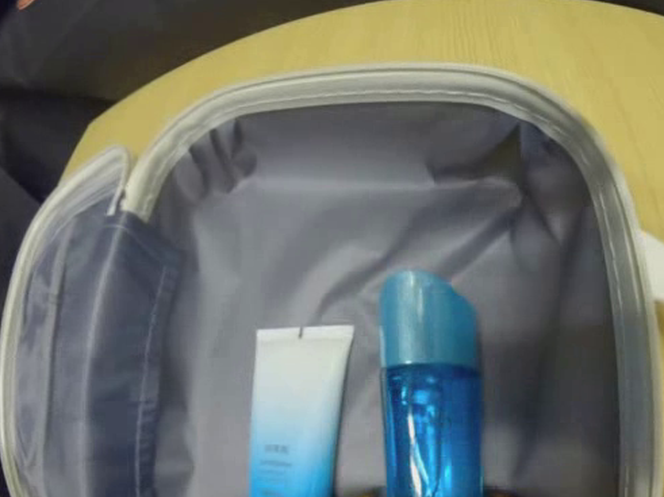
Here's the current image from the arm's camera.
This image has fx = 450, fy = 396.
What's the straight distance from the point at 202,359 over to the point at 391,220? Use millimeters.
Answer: About 130 millimeters.
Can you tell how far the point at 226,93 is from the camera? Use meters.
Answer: About 0.211 meters.
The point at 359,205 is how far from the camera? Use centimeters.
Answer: About 23.6 centimeters.
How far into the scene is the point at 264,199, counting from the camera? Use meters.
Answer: About 0.250 meters.
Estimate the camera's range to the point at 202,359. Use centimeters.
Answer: About 22.6 centimeters.
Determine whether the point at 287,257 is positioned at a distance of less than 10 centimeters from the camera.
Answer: No.
